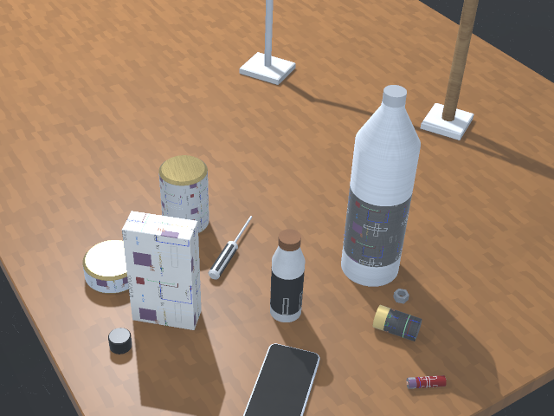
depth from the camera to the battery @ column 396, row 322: 1120 millimetres.
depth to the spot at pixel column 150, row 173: 1404 millimetres.
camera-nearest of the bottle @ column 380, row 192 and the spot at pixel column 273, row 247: The bottle @ column 380, row 192.
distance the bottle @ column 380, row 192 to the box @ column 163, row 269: 308 millimetres.
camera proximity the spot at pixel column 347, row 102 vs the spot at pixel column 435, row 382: The spot at pixel column 435, row 382.
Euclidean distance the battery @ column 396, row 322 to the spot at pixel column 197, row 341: 275 millimetres.
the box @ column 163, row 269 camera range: 1069 millimetres.
